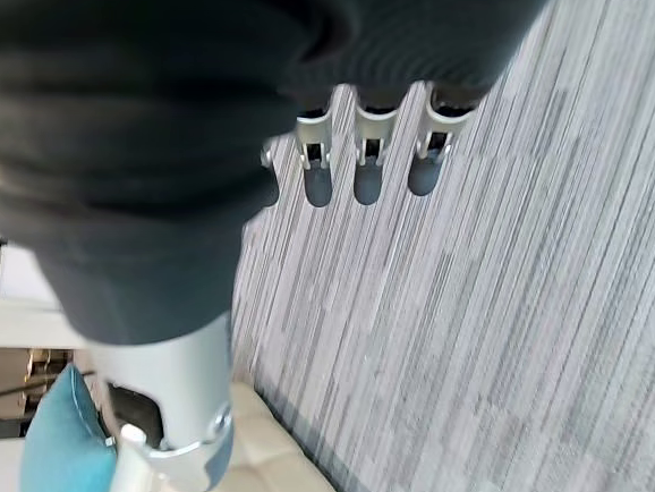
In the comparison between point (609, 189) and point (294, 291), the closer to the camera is point (609, 189).
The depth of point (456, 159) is 817 millimeters.
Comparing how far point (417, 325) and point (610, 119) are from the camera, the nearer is point (610, 119).
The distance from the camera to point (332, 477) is 892 millimeters.
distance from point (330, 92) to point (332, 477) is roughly 1019 millimeters
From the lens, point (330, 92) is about 99 millimeters away.
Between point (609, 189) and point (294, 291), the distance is 844 millimeters.
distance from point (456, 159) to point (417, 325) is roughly 371 millimeters
